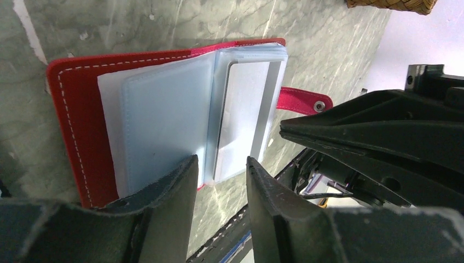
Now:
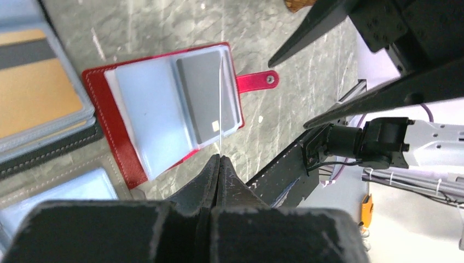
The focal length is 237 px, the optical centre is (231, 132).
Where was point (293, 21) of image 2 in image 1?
[342, 18]
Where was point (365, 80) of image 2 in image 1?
[366, 90]
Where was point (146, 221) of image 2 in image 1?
on the gripper
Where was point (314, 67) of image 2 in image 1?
[337, 77]
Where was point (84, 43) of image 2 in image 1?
out of view
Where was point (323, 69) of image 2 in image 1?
[343, 80]
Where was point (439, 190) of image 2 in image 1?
hidden
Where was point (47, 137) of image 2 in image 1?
out of view
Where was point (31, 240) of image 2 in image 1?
on the gripper
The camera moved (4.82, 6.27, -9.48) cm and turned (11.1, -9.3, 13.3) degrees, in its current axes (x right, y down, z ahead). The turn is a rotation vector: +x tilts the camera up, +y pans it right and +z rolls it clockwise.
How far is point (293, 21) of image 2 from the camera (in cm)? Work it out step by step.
Match in image 1: (342, 18)
Lens distortion: small
Corrected for the turn = (342, 18) rotated by (-11.1, 9.3, -13.3) degrees = (356, 37)
Disparity in x = 356 - 293 = 63 px
Pixels from centre = 356 - 231 = 125 px
Depth = (focal length * move right - pixels from centre * move ahead) / disparity = (237 * 4.82 - 125 * (-9.48)) / 63 = (1142.34 - (-1185)) / 63 = 2327.34 / 63 = 36.9 cm
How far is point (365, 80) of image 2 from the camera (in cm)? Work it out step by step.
Match in image 1: (366, 90)
Lens distortion: small
Corrected for the turn = (366, 90) rotated by (-11.1, 9.3, -13.3) degrees = (408, 97)
Disparity in x = 408 - 365 = 43 px
Pixels from centre = 408 - 231 = 177 px
Depth = (focal length * move right - pixels from centre * move ahead) / disparity = (237 * 4.82 - 177 * (-9.48)) / 43 = (1142.34 - (-1677.96)) / 43 = 2820.3 / 43 = 65.6 cm
